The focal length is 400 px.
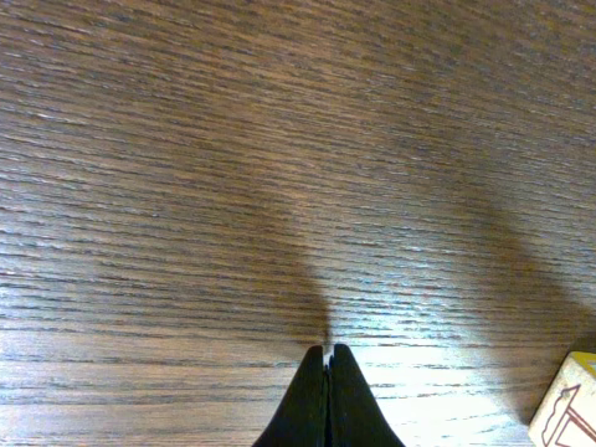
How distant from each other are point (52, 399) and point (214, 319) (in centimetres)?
4.1

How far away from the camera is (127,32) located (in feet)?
0.242

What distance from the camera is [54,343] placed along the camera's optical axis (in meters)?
0.092

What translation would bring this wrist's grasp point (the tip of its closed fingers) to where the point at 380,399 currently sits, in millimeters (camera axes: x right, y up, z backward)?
(15, -15, -15)

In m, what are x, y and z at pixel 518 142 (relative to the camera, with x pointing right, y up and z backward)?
(0.051, 0.019, -0.089)

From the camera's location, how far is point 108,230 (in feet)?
0.280

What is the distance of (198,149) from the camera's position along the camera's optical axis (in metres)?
0.082

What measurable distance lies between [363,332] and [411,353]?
0.054ft

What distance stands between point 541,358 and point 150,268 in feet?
0.364

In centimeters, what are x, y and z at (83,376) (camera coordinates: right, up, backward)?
(-4.9, -3.5, -9.6)

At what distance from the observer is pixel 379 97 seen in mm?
82

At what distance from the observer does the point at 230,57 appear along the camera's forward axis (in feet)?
0.252

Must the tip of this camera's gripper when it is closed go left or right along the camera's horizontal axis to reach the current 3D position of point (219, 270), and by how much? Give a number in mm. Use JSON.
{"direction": "left", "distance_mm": 25}

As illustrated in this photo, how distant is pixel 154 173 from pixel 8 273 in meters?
0.036

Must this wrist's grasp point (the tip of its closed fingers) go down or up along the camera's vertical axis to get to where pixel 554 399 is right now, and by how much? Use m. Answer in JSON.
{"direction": "down", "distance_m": 0.020}

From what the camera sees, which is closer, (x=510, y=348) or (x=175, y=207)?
(x=175, y=207)

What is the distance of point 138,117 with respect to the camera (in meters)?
0.079

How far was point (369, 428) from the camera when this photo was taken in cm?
6.0

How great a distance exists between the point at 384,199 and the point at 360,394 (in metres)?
0.042

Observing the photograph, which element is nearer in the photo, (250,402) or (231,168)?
(231,168)

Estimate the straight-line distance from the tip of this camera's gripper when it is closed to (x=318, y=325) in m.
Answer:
0.010

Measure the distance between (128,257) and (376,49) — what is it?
67 mm

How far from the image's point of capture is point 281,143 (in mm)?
83

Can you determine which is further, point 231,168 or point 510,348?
point 510,348

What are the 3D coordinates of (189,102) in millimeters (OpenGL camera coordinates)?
(-20, 23, -79)
